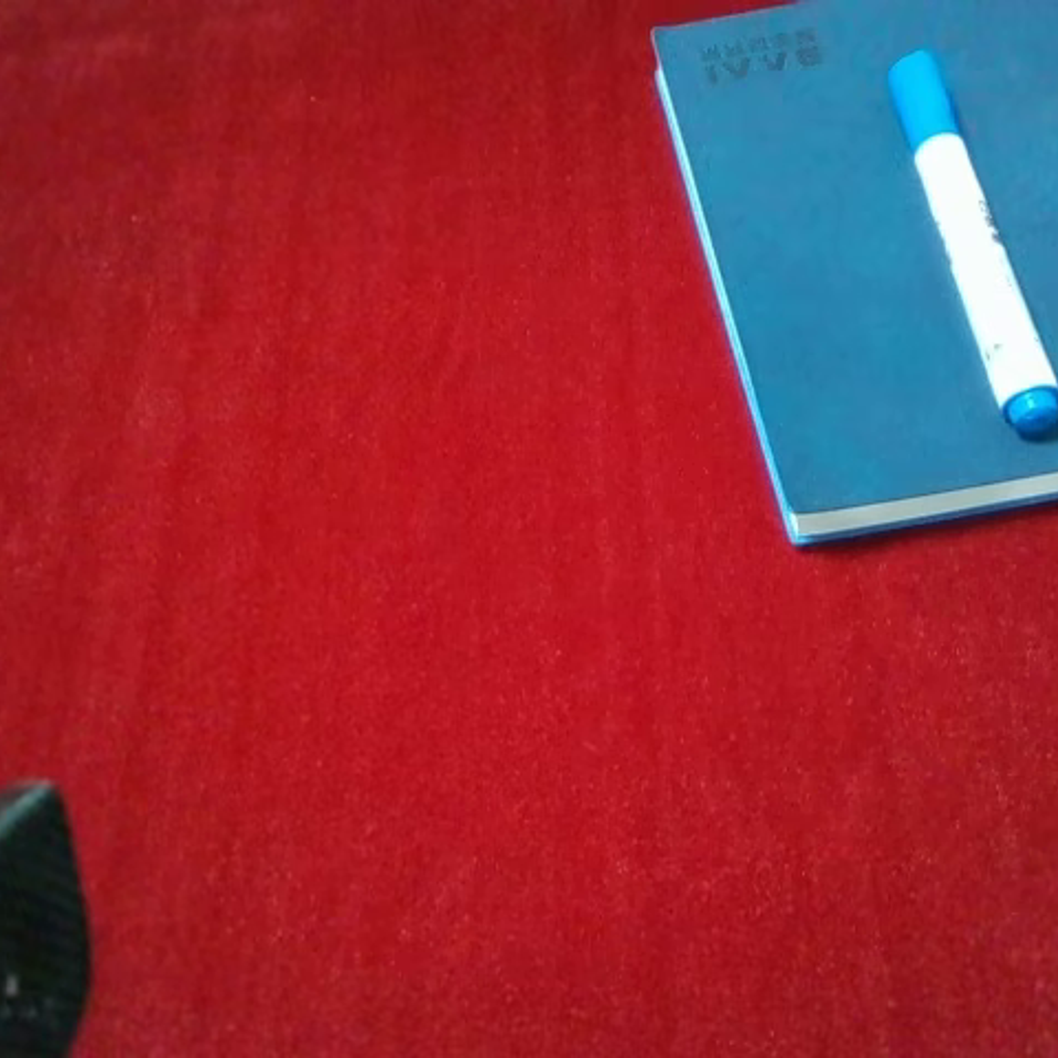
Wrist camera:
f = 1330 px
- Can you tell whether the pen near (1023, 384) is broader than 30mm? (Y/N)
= N
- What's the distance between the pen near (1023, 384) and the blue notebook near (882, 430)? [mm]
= 40
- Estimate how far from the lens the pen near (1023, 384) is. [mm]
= 375
